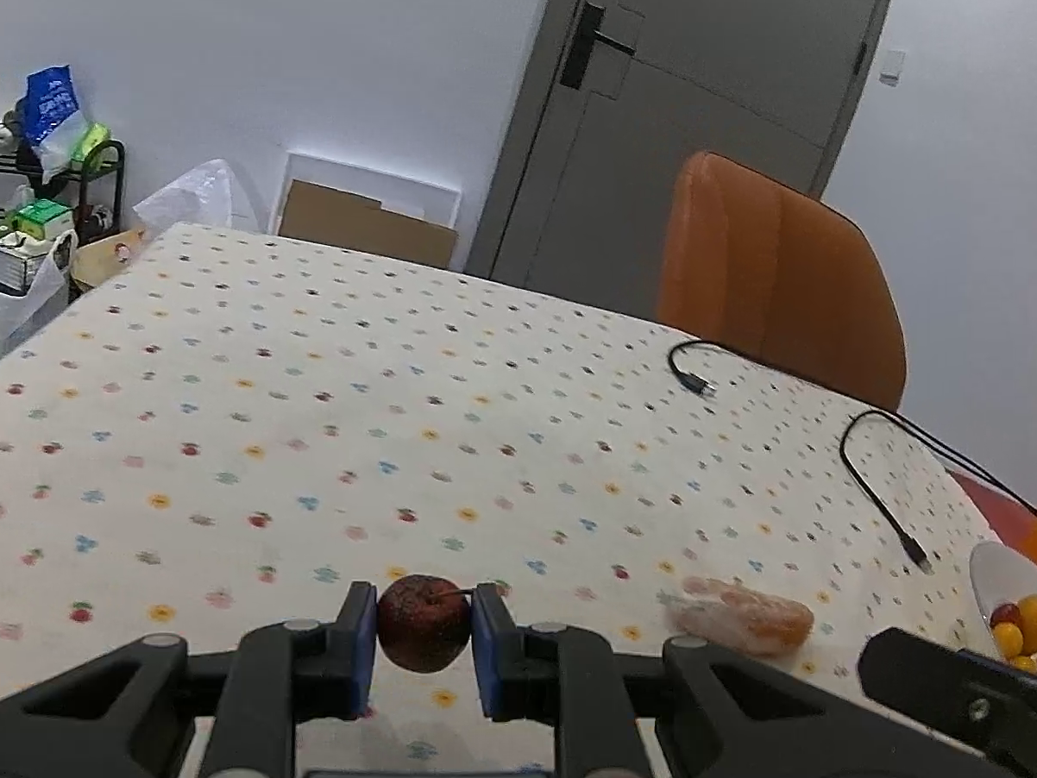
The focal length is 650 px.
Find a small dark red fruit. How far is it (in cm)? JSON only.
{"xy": [422, 611], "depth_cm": 13.6}
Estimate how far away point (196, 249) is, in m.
0.408
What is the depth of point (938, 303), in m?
1.018
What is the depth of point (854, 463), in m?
0.412
